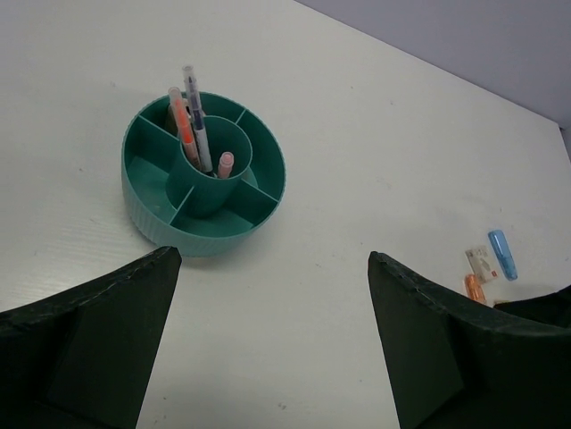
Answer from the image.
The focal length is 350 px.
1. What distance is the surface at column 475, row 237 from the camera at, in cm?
Maybe 57.7 cm.
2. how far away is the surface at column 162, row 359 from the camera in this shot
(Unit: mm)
Close to 330 mm.
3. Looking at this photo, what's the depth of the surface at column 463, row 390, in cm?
Somewhere near 6.9 cm.
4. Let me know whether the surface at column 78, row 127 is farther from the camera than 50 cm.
no
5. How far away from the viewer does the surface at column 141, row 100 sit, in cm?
41.2 cm, roughly.
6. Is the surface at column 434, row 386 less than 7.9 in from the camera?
yes
